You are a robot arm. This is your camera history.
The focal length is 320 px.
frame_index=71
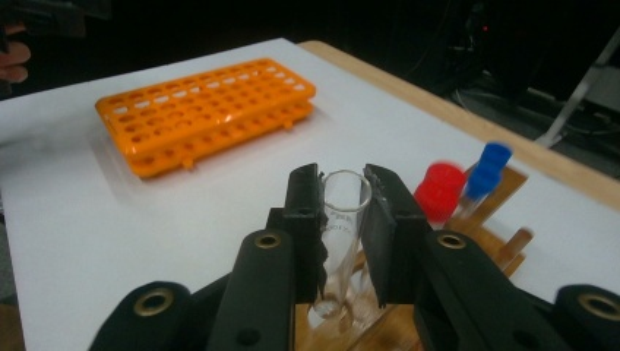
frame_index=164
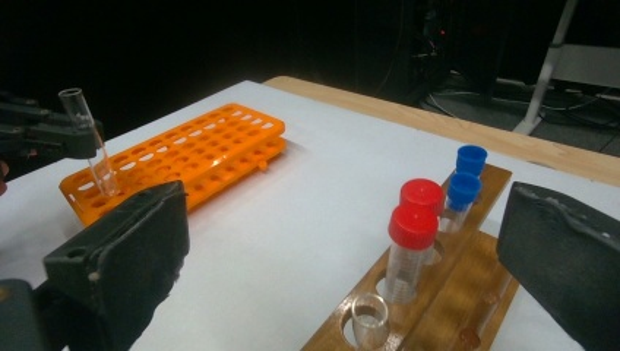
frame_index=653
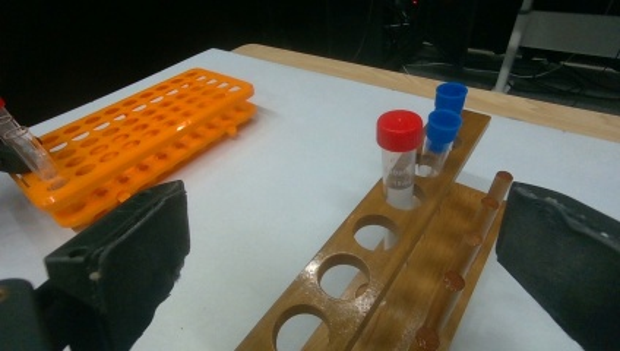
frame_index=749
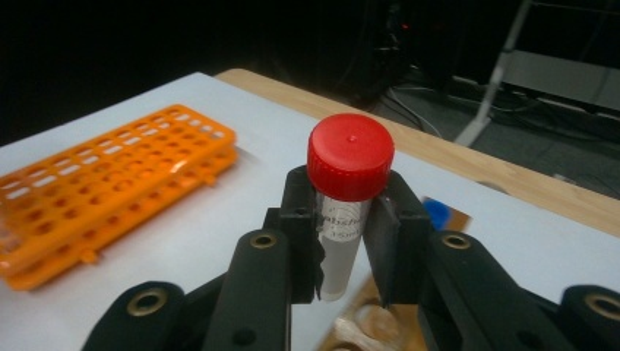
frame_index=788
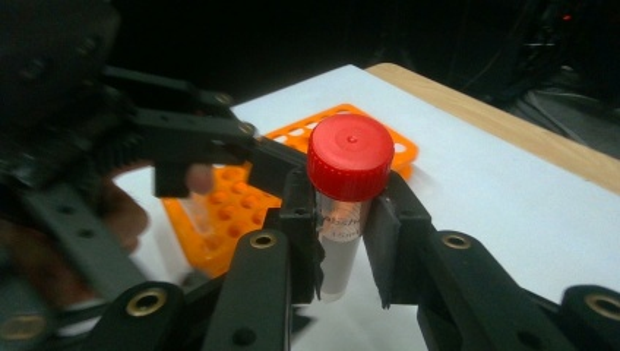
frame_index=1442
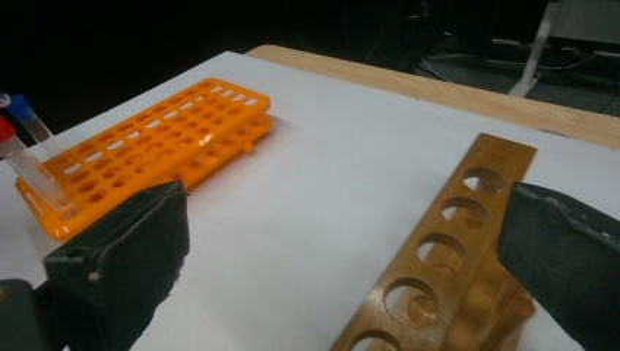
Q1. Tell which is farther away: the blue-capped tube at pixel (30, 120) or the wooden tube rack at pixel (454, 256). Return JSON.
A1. {"estimate": "blue-capped tube"}

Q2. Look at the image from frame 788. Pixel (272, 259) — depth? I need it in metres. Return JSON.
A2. {"estimate_m": 0.06}

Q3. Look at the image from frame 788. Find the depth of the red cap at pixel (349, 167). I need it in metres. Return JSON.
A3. {"estimate_m": 0.06}

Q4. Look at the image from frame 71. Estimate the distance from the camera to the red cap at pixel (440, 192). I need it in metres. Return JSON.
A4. {"estimate_m": 0.16}

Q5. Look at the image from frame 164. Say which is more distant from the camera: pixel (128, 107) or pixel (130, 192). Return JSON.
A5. {"estimate": "pixel (128, 107)"}

